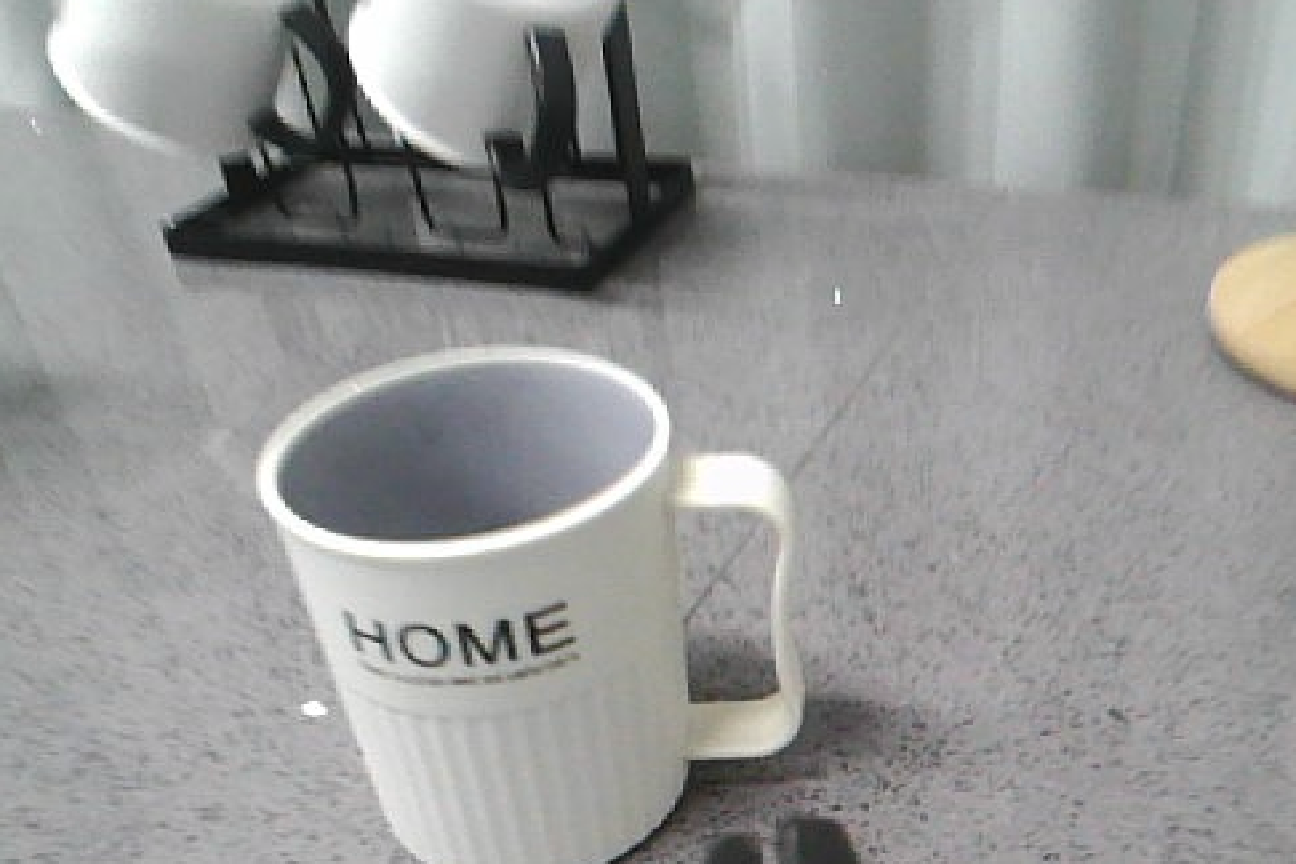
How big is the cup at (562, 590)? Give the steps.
Real size ~ 11.4 cm
Endpoints: (467, 350), (655, 826)
Size in pixels = sqrt((655 - 467)**2 + (826 - 350)**2) = 512 px
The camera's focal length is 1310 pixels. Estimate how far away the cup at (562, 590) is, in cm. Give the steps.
Distance from the camera = focal length * real size / size in pixels = 1310 * 11.4 / 512 = 29.2 cm
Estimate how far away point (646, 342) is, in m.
0.522
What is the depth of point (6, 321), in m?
0.570
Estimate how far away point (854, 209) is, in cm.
62.9
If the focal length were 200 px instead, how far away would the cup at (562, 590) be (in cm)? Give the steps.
Distance from the camera = focal length * real size / size in pixels = 200 * 11.4 / 512 = 4.5 cm
